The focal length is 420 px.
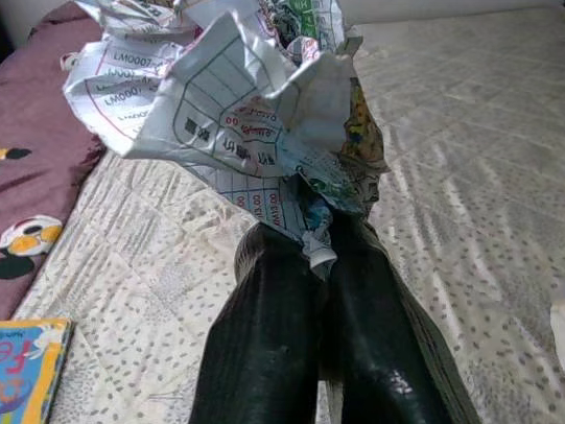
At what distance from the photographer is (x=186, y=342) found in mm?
499

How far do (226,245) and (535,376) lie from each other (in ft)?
1.31

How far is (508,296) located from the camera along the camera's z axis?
509mm

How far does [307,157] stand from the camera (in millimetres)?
72

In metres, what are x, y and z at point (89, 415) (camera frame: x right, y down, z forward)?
(-0.203, 0.213, 0.444)

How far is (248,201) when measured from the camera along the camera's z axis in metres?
0.07

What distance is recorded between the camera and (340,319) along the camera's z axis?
6.4 centimetres

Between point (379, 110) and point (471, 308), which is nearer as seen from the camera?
point (471, 308)

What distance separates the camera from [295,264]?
6.8 centimetres

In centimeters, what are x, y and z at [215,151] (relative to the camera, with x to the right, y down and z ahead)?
(-1.1, -0.9, 6.6)

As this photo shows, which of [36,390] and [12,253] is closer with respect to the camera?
[36,390]

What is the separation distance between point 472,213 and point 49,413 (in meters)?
0.59

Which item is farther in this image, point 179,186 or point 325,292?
point 179,186

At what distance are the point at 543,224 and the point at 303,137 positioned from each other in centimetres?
64.0

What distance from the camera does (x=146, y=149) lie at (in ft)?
0.21

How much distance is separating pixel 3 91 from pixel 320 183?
4.179 feet

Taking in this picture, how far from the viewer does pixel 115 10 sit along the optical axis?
7.4 centimetres

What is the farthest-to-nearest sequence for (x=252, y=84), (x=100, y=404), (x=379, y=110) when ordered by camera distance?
1. (x=379, y=110)
2. (x=100, y=404)
3. (x=252, y=84)

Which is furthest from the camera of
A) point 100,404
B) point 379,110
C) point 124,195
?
point 379,110

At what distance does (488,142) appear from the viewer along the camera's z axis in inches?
30.13

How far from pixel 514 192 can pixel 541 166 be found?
3.72 inches

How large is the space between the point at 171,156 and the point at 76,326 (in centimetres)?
55.1

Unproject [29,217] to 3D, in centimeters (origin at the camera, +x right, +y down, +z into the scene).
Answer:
(-41.3, 1.0, 68.2)
